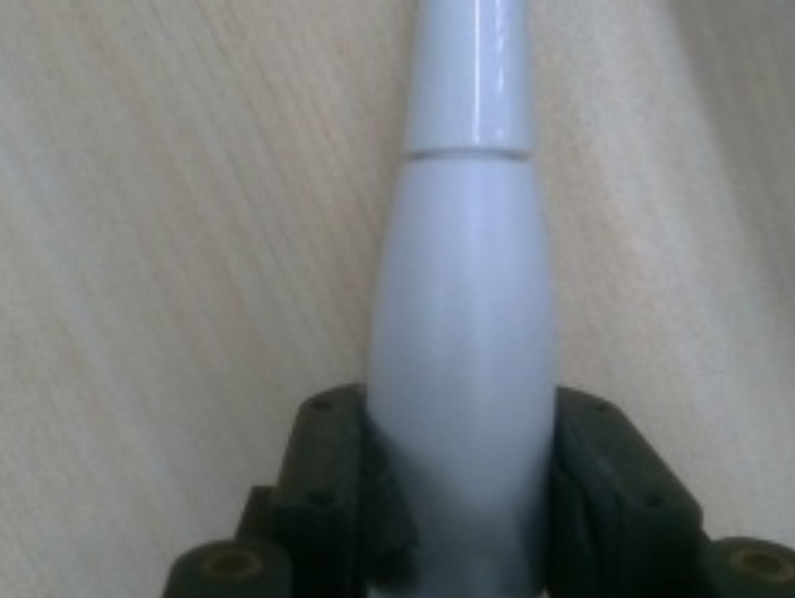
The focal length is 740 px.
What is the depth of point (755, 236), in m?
0.107
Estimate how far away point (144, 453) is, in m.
0.115
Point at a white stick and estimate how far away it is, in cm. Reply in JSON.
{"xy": [463, 395], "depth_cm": 8.3}
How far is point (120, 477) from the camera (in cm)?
11.5
